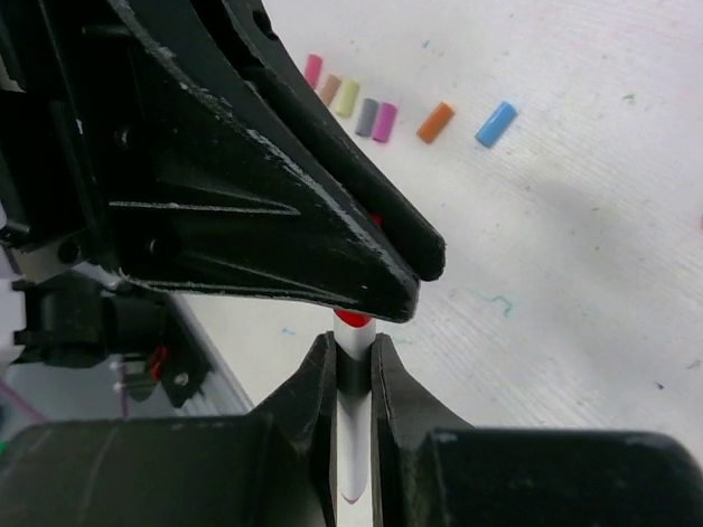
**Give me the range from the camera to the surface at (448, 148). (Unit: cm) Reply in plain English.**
Seen from the camera, the surface at (448, 148) lies at a depth of 32.9 cm.

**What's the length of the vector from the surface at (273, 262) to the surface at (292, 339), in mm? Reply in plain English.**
The vector from the surface at (273, 262) to the surface at (292, 339) has a length of 297 mm.

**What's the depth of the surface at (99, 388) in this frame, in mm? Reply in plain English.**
The surface at (99, 388) sits 594 mm from the camera.

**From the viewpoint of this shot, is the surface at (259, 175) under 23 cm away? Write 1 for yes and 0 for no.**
1

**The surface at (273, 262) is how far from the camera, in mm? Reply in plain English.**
The distance between the lens and the surface at (273, 262) is 114 mm.

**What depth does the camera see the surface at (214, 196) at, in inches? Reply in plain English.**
The surface at (214, 196) has a depth from the camera of 4.3 in.

